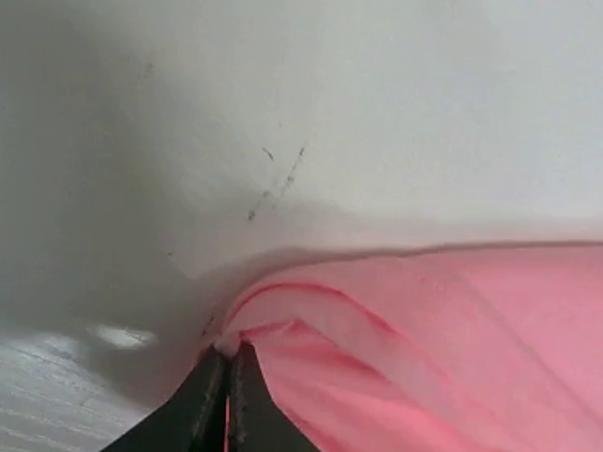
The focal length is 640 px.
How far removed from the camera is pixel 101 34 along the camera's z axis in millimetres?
109

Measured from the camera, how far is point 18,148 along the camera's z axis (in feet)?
0.360

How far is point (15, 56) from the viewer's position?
0.103 metres

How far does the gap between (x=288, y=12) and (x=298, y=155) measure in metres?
0.030

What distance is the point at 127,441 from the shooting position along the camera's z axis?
8.6 centimetres

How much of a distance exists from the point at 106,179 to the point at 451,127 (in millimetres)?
83

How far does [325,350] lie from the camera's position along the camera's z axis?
16.8 centimetres

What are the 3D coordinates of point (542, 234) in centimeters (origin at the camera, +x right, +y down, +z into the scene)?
(7.2, 0.3, 19.6)

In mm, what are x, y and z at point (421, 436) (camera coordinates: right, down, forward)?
(37, 65, 194)

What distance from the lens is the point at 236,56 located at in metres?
0.123

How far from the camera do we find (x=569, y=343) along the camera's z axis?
0.207 m

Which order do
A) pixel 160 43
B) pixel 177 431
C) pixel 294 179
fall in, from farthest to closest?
pixel 294 179 → pixel 160 43 → pixel 177 431

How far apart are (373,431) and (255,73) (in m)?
0.112

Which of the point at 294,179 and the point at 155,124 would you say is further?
the point at 294,179

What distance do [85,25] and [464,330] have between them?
130mm

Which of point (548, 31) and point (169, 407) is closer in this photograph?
point (169, 407)

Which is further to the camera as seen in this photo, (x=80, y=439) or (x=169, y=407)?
(x=80, y=439)

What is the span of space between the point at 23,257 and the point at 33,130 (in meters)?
0.025

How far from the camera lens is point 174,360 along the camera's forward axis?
0.490ft

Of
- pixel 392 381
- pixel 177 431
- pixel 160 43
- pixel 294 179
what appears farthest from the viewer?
pixel 392 381

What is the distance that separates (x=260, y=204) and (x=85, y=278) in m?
0.041

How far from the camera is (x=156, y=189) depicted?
12.7 centimetres

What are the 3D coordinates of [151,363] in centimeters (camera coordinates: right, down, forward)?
(-3.5, 3.2, 14.6)
